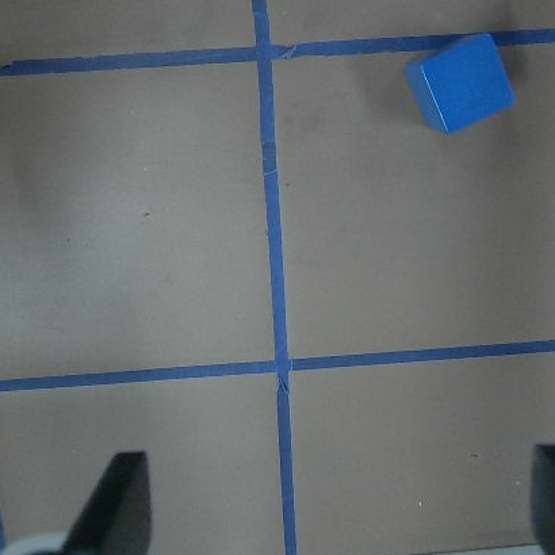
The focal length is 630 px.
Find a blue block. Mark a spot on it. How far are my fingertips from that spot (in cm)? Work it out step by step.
Where the fingertips would meet: at (336, 463), depth ≈ 16.0 cm
Blue block: at (459, 85), depth ≈ 40.2 cm
Forward = object depth − fingertip depth = 40.2 − 16.0 = 24.2 cm
Right of the fingertips ≈ 9.7 cm
Down from the fingertips ≈ -15.5 cm
Distance = √(forward² + right² + down²) = √(24.2² + 9.7² + (-15.5)²) = 30.3 cm
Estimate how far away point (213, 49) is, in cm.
43.8
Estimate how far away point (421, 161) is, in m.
0.465
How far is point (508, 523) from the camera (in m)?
0.553
